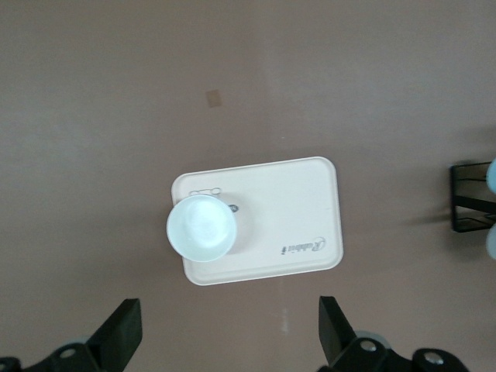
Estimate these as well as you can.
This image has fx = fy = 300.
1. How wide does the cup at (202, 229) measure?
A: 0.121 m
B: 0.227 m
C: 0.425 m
A
